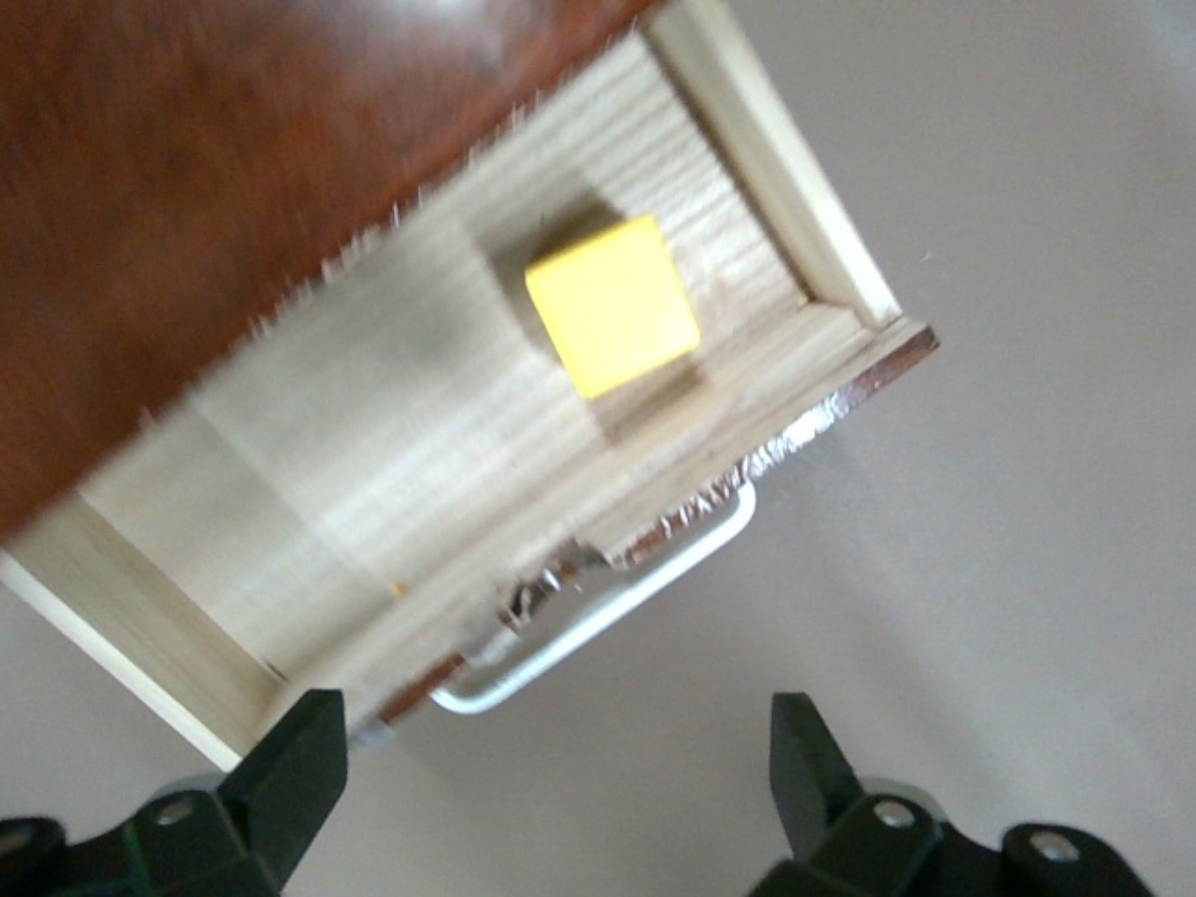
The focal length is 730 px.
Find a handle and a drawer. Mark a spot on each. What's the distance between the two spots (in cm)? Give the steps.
Handle: at (479, 692), depth ~ 33.8 cm
Drawer: at (339, 514), depth ~ 31.6 cm
Difference in the image plane ~ 10.2 cm
Depth difference = 33.8 - 31.6 = 2.2 cm
Straight-line distance = sqrt(difference in the image plane**2 + depth difference**2) = sqrt(10.2**2 + 2.2**2) = 10.4 cm
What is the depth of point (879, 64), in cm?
40.1
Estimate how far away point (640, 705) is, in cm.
49.1
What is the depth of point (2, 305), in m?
0.203
